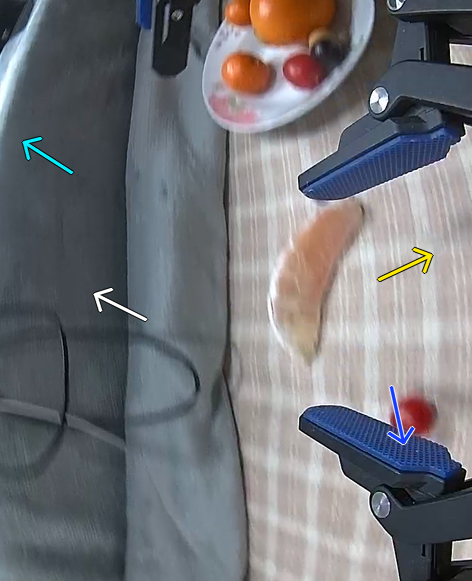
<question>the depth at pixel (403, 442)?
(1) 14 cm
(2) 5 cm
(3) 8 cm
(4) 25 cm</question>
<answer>3</answer>
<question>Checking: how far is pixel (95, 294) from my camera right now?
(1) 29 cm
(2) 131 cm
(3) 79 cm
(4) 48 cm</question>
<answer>1</answer>
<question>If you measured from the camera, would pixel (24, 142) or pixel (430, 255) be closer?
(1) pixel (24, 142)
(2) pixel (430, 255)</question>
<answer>2</answer>
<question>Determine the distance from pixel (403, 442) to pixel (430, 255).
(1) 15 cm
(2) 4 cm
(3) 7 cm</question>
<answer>1</answer>
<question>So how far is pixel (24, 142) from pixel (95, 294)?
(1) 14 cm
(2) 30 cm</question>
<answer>1</answer>
